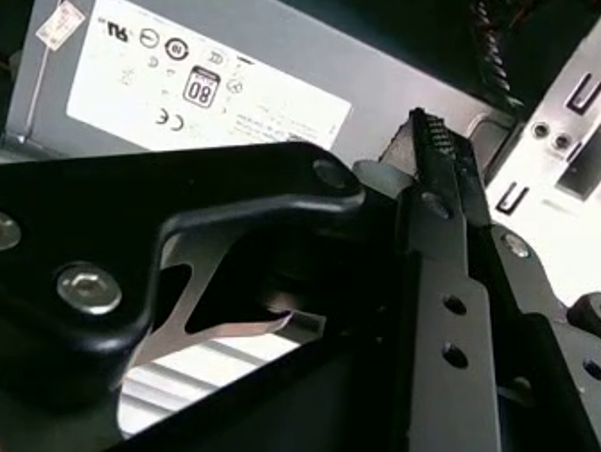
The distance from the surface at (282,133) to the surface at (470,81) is 5.9 centimetres.
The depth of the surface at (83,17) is 20.6 centimetres.
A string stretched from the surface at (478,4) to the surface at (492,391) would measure 24.9 centimetres.
